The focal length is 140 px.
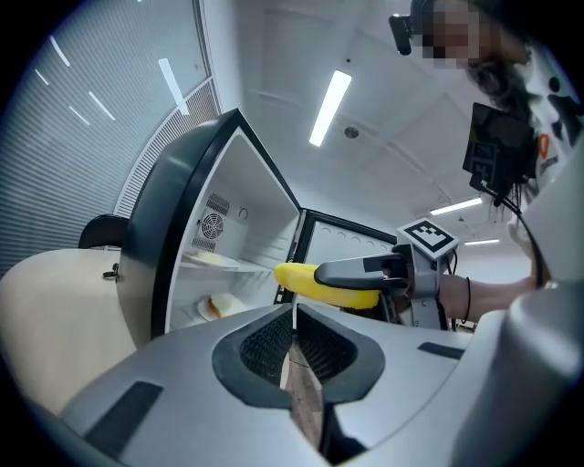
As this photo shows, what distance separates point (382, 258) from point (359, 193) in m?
3.654

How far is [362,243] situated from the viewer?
48.3 cm

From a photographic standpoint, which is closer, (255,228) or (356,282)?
(356,282)

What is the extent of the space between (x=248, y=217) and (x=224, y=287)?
298mm

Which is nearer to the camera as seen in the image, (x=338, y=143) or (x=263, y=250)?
(x=263, y=250)

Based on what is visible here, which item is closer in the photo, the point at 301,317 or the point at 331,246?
the point at 301,317

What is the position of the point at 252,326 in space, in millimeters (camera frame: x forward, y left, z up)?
(69, 23, -53)

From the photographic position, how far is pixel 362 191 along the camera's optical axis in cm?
325.7

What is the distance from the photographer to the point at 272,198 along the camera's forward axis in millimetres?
423

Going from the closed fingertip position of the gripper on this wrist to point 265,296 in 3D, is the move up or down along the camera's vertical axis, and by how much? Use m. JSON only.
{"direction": "down", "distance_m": 0.173}

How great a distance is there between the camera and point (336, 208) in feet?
10.244

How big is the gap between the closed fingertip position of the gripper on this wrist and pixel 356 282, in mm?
63

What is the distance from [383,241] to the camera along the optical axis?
47.9 centimetres

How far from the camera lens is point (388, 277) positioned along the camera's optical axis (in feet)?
0.418

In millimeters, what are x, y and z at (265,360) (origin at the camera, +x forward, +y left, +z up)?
(69, 17, -81)

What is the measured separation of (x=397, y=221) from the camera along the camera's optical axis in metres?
3.282

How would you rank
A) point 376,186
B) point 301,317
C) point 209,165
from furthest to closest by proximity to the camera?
1. point 376,186
2. point 209,165
3. point 301,317

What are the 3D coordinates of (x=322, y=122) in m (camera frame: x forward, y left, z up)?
(1.572, -0.407, 1.544)

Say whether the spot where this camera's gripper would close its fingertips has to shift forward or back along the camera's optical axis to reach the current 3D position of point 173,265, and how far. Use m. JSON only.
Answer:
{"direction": "forward", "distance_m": 0.032}

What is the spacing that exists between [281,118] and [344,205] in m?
2.379

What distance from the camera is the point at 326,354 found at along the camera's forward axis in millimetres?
68

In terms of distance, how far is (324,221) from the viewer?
497 millimetres

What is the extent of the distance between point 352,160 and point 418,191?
207.3 cm

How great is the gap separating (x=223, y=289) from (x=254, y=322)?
0.498 metres

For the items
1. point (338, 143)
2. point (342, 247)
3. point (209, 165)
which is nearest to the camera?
point (209, 165)

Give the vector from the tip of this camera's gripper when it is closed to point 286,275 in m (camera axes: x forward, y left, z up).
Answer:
(0.086, 0.018, -0.007)
